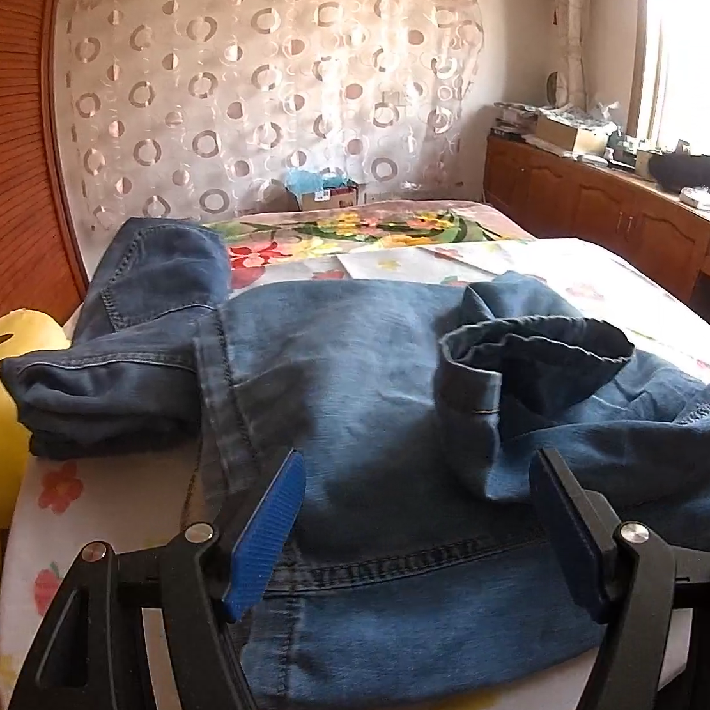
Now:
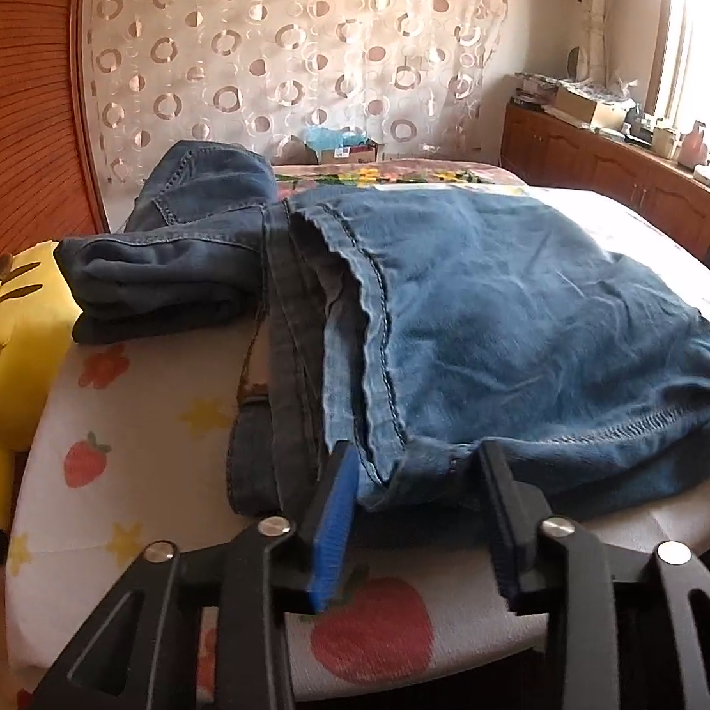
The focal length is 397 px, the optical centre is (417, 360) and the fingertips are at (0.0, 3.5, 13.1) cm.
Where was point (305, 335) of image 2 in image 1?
[241, 477]
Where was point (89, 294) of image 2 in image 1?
[31, 422]
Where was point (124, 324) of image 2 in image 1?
[75, 444]
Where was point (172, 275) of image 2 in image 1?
[106, 408]
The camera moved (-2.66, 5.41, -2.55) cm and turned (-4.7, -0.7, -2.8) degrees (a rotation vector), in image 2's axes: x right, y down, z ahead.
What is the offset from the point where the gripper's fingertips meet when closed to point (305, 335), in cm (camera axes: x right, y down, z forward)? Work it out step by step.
Same point in image 1: (241, 477)
Lens distortion: too large to triangulate
Depth by eye: about 18.8 cm
Right of the camera: about -5.5 cm
Down from the camera: about -1.2 cm
Offset = (right, down, depth) - fingertips = (-5.5, -1.2, 18.8) - (0.0, 3.5, 13.1) = (-5.5, -4.7, 5.7) cm
Would closing now pinch that exact spot? no
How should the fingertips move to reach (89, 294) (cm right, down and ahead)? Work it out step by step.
Same point in image 1: (31, 422)
Lens distortion: too large to triangulate
Depth by eye: about 18.4 cm
Right of the camera: about -20.7 cm
Down from the camera: about -4.2 cm
Offset = (right, down, depth) - fingertips = (-20.7, -4.2, 18.4) - (0.0, 3.5, 13.1) = (-20.7, -7.7, 5.3) cm
Would closing now pinch that exact spot? no
